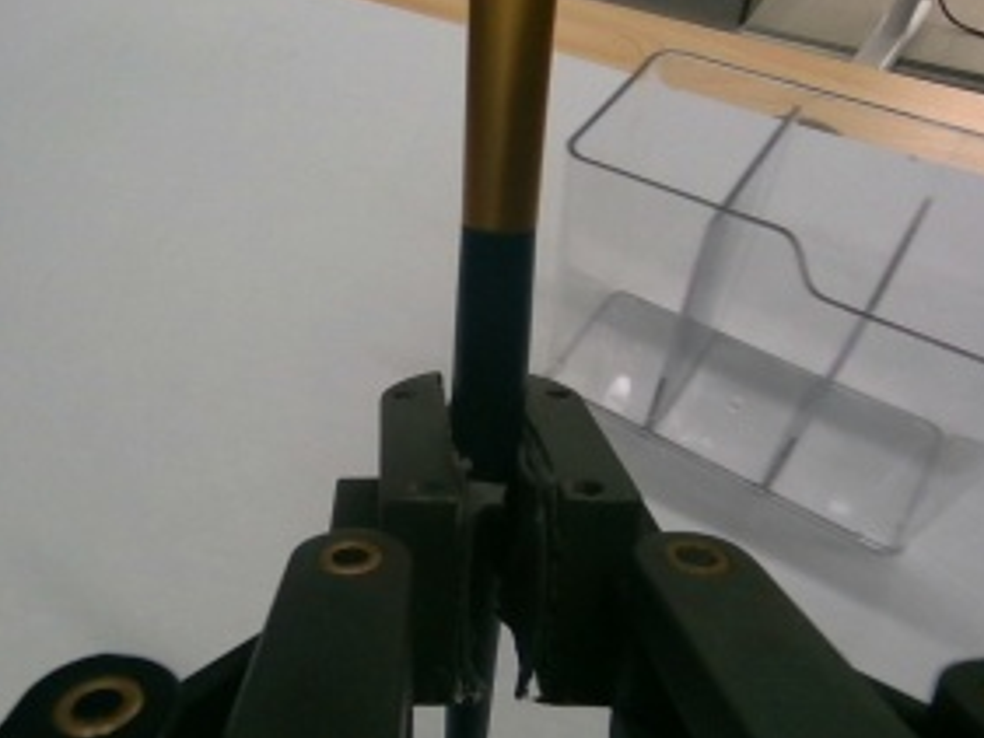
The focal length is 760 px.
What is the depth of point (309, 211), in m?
0.353
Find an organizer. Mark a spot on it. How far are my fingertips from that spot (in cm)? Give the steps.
Where the fingertips would meet: pixel (461, 449), depth ≈ 11.2 cm
Organizer: pixel (849, 264), depth ≈ 24.1 cm
Forward = object depth − fingertip depth = 24.1 − 11.2 = 12.9 cm
Right of the fingertips ≈ 13.4 cm
Down from the fingertips ≈ -5.1 cm
Distance = √(forward² + right² + down²) = √(12.9² + 13.4² + (-5.1)²) = 19.3 cm
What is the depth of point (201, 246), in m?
0.345
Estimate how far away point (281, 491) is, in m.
0.266
